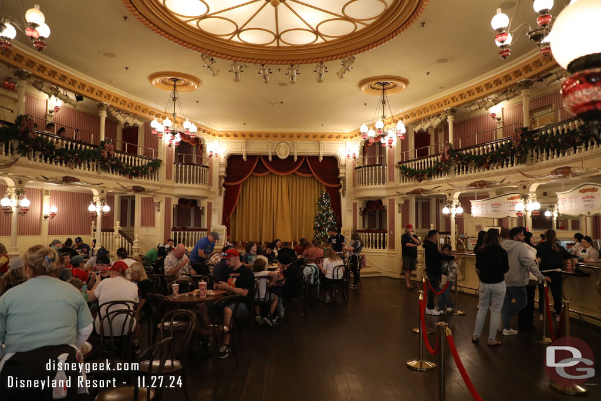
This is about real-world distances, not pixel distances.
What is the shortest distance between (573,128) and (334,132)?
850cm

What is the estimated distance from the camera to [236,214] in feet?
49.8

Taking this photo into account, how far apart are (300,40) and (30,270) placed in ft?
21.7

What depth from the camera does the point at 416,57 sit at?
324 inches

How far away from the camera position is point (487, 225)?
472 inches

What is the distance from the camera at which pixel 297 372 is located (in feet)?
13.6

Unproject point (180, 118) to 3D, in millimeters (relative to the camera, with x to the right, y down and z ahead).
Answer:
(-4102, -2788, 12875)

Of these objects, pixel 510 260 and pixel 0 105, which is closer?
pixel 510 260

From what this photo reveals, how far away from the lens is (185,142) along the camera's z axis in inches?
564

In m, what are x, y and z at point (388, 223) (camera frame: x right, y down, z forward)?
(2.99, 0.80, 12.82)

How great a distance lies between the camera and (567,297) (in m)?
6.71

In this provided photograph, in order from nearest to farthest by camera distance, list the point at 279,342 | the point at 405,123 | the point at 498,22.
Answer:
1. the point at 498,22
2. the point at 279,342
3. the point at 405,123

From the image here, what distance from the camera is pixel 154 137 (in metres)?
12.6

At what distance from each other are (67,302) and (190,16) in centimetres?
574

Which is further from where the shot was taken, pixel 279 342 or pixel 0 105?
pixel 0 105

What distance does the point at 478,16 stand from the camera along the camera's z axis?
6562 millimetres

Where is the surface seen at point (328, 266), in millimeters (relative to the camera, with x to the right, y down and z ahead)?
(582, 1345, 7707)

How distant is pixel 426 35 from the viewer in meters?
7.22

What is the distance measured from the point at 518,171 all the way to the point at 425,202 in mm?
5791

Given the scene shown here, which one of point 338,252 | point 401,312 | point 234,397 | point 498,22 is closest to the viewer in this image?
point 234,397

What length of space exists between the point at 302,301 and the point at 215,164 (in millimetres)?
8879

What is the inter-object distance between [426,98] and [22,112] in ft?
33.1

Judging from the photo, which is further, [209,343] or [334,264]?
[334,264]
